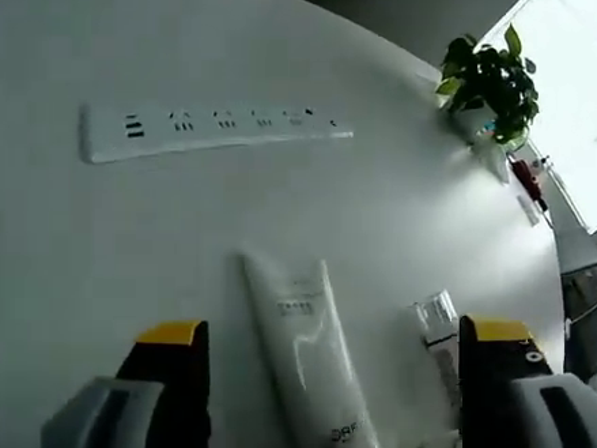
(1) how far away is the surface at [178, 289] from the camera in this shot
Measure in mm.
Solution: 148 mm
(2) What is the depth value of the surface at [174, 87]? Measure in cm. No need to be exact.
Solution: 22 cm
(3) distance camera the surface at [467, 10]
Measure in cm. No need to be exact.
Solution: 157 cm
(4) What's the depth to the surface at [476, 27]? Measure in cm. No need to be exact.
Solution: 158 cm
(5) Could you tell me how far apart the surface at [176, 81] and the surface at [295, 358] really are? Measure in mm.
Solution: 246 mm
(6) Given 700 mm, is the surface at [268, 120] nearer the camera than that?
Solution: Yes
